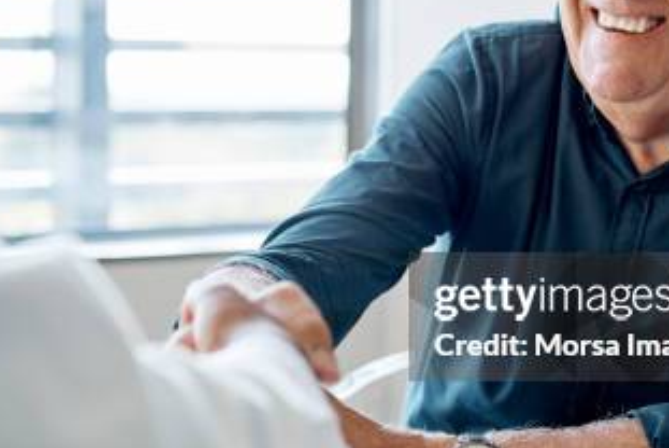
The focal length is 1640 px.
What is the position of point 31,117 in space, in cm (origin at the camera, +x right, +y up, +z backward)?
(-73, 26, -393)

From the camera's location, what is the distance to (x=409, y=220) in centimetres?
219

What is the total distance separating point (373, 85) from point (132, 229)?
0.77m

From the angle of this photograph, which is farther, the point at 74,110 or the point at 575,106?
the point at 74,110

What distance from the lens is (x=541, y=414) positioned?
218 centimetres

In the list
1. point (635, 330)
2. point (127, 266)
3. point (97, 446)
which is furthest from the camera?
point (127, 266)

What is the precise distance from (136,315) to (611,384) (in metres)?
1.84

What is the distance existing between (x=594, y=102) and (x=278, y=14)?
2.18 m

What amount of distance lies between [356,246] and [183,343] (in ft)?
2.70

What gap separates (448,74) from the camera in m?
2.32

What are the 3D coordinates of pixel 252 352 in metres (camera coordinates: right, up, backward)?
(-0.05, -0.08, -1.04)

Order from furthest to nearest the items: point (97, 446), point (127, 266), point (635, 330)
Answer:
1. point (127, 266)
2. point (635, 330)
3. point (97, 446)

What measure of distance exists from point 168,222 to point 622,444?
2.53 m

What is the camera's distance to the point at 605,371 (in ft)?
7.13

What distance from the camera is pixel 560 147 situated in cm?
226

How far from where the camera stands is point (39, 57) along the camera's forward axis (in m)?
3.94

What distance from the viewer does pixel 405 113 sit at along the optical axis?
2.29m

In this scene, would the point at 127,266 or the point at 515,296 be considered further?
the point at 127,266

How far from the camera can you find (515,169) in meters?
2.27

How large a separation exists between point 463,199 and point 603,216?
0.20 metres

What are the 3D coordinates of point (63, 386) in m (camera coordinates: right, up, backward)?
(-0.13, -0.08, -0.82)

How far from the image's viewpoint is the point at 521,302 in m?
2.24
